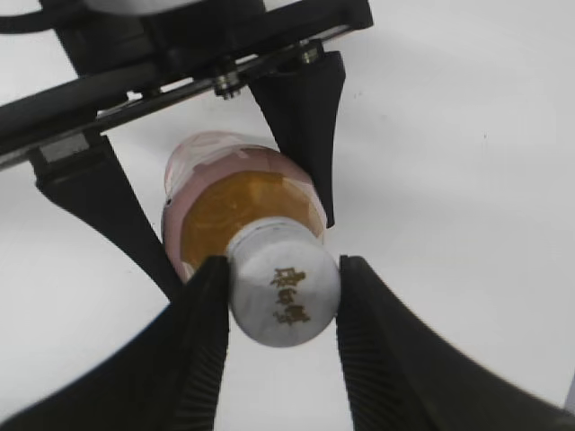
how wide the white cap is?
2.7 cm
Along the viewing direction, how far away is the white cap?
11.1 cm
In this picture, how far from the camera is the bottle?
14.4 cm
